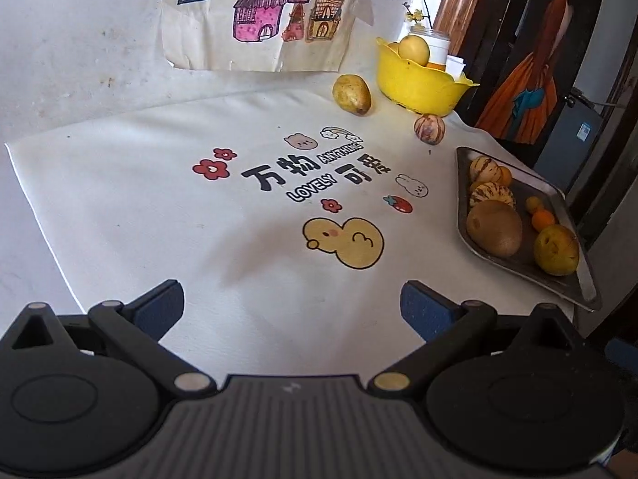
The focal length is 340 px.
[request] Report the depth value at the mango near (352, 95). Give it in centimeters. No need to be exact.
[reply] 47
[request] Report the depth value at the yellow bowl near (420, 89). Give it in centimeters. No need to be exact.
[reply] 54
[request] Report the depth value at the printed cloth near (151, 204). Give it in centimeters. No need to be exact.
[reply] 23
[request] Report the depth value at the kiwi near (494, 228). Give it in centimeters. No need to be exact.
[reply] 27
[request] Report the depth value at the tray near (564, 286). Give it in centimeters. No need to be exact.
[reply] 26
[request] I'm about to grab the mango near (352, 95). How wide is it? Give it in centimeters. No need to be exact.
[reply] 6
